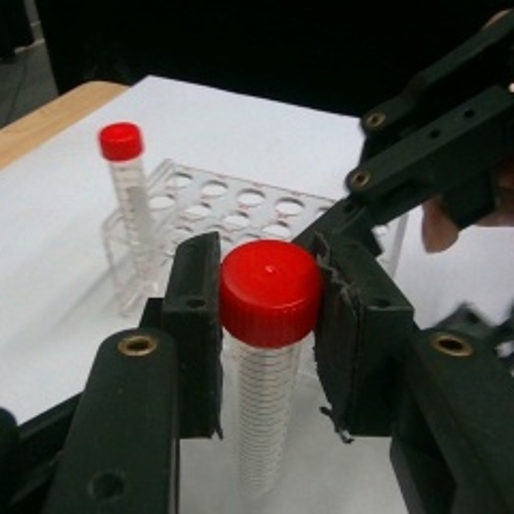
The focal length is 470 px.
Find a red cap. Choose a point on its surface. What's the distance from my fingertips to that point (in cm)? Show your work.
Where the fingertips would meet: pixel (262, 288), depth ≈ 11.4 cm
Red cap: pixel (258, 318), depth ≈ 8.2 cm
Forward = object depth - fingertip depth = 8.2 - 11.4 = -3.2 cm
Right of the fingertips ≈ -0.3 cm
Down from the fingertips ≈ 0.3 cm
Distance = √(forward² + right² + down²) = √((-3.2)² + (-0.3)² + 0.3²) = 3.2 cm
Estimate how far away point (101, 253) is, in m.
0.348
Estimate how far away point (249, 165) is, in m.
0.434
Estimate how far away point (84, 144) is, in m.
0.467
